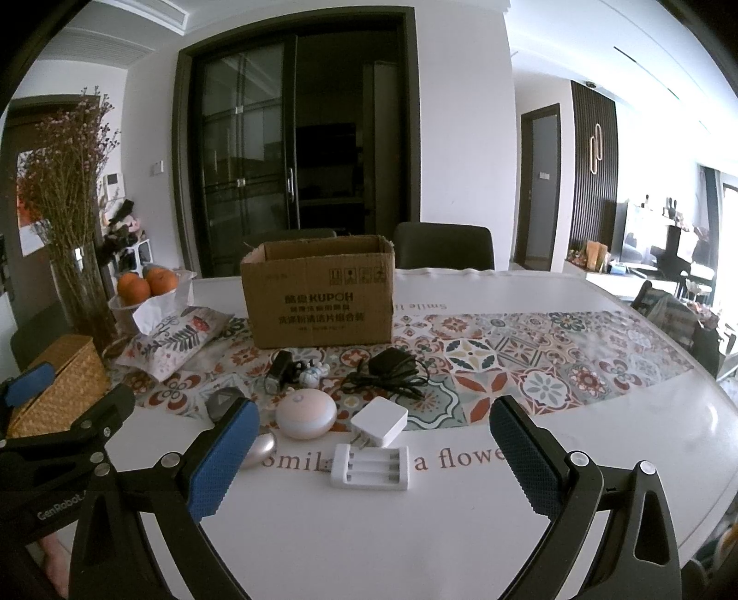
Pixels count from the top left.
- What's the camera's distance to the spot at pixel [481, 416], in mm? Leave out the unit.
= 312
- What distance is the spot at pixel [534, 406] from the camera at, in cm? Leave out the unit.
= 31.6
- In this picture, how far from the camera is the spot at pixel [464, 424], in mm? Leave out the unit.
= 304
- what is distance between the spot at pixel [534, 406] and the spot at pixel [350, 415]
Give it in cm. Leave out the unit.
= 23.7
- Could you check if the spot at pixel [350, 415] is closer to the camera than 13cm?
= nope
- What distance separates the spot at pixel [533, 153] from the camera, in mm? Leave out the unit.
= 2823
